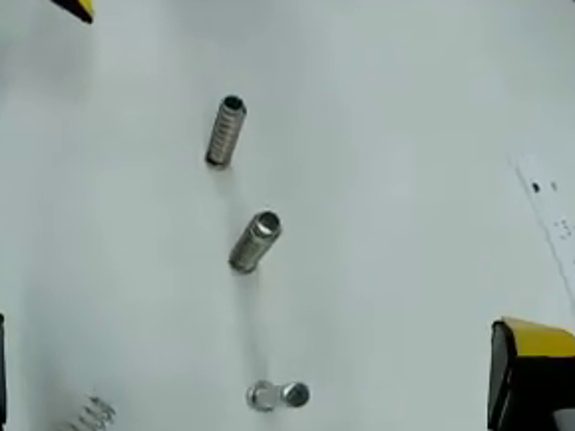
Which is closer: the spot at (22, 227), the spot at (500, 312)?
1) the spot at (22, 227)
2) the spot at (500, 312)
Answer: 1
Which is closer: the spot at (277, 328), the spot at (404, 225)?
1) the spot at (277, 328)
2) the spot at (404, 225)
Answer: 1
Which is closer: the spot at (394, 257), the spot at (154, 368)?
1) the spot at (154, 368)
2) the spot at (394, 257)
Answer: 1
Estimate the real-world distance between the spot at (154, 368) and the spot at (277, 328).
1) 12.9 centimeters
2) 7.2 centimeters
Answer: 2
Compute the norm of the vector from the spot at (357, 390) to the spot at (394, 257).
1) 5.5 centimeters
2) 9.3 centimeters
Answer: 2
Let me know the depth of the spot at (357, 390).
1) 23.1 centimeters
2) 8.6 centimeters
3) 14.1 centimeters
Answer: 1
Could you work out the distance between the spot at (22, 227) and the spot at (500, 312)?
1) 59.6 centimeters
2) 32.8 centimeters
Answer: 2
